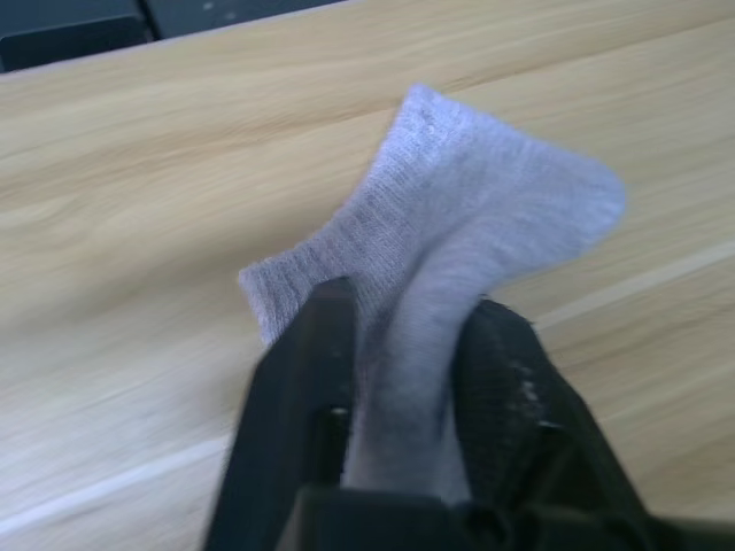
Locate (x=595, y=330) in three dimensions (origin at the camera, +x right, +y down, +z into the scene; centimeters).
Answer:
(6.4, 1.6, 12.8)

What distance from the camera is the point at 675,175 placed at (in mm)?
144

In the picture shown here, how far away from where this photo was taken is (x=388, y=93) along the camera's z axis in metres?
0.137

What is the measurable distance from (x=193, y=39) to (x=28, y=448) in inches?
4.66

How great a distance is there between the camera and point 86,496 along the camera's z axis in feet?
0.341

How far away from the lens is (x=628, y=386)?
0.409ft

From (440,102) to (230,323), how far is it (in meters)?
0.079

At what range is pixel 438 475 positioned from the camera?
0.079 meters

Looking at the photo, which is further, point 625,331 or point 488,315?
point 625,331

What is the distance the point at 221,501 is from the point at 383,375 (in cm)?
3.7

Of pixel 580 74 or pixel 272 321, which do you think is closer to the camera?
pixel 272 321

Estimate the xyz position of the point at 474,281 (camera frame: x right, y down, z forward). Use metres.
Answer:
(0.021, 0.001, 0.089)

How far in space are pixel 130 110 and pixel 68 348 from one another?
67 millimetres

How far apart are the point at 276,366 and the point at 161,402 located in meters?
0.058

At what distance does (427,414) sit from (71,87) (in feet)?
0.433

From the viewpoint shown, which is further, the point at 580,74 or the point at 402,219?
the point at 580,74

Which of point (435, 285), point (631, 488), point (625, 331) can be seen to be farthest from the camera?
point (625, 331)

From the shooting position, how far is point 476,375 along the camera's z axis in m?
0.074

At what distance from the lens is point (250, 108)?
13.1cm

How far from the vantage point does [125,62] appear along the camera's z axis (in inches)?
5.19

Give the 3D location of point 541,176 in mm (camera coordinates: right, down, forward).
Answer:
(42, -24, 110)

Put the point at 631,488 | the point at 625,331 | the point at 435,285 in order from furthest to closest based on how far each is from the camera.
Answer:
the point at 625,331 > the point at 435,285 > the point at 631,488

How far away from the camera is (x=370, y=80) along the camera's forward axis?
0.137 m
